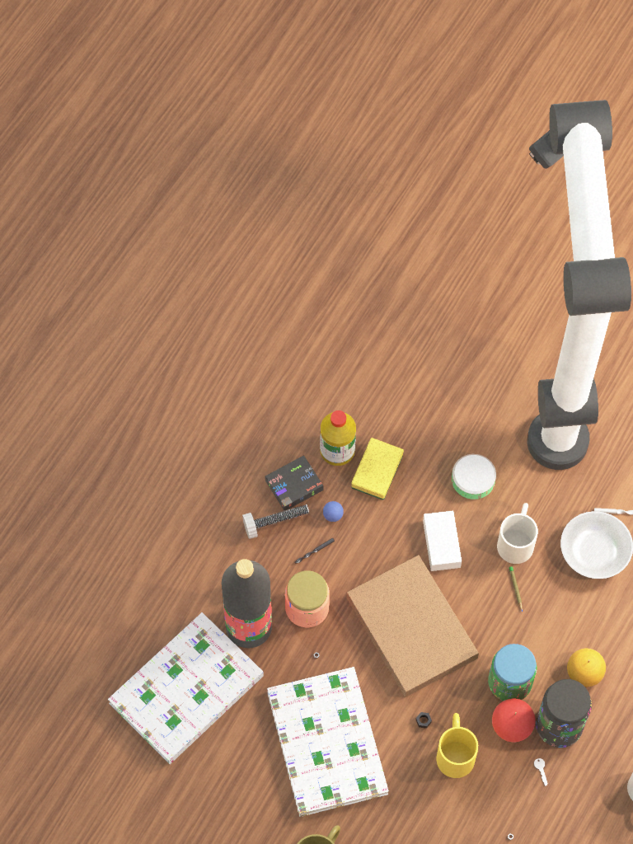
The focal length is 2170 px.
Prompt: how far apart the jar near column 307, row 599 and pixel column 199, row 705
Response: 28 cm

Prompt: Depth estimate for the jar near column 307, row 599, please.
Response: 404 cm

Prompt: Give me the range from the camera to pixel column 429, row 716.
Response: 404 cm

